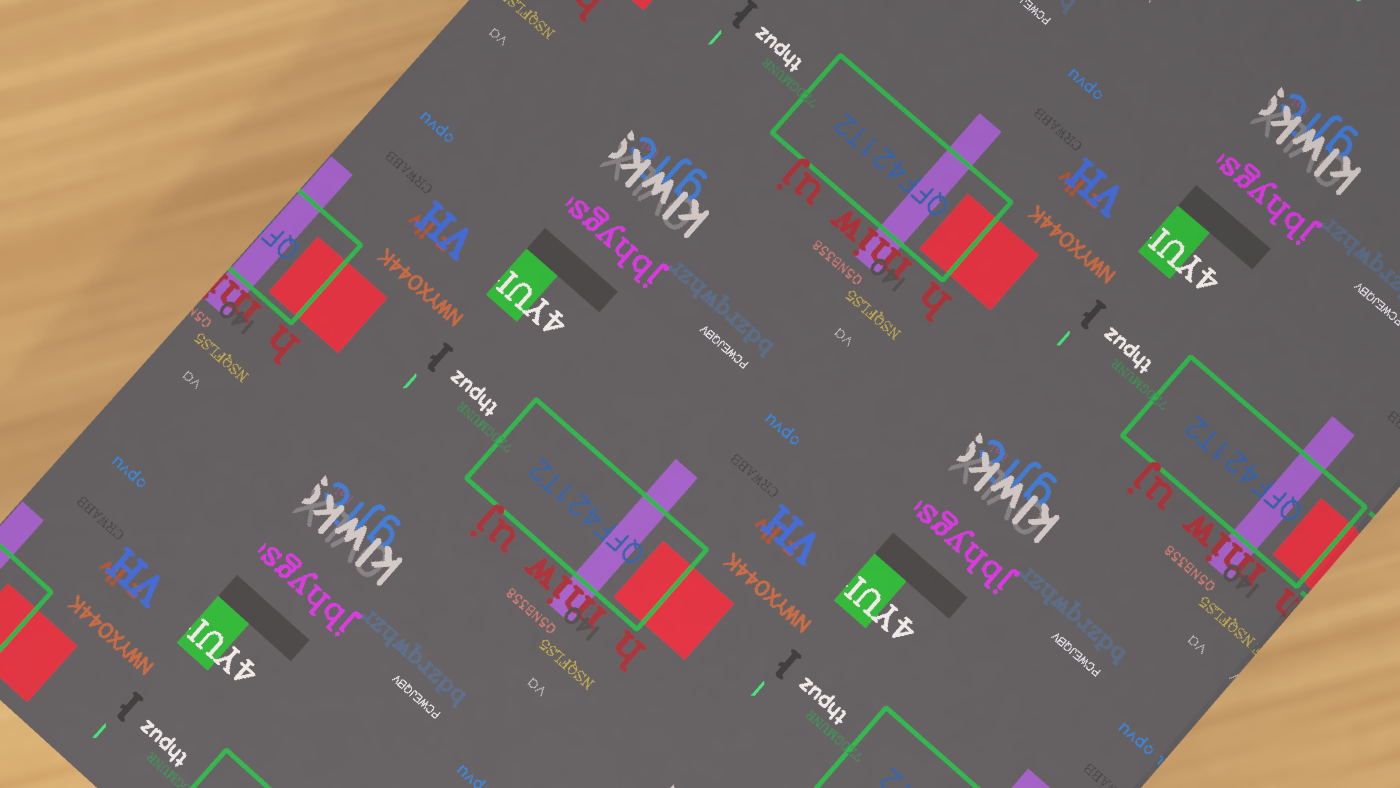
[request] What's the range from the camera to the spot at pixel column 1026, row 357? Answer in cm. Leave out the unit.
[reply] 29.4
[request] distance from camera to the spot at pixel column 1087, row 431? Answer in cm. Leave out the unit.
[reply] 29.3
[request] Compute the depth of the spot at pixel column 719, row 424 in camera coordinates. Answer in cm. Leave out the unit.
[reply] 29.4
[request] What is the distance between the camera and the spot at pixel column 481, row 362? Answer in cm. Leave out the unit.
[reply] 29.5
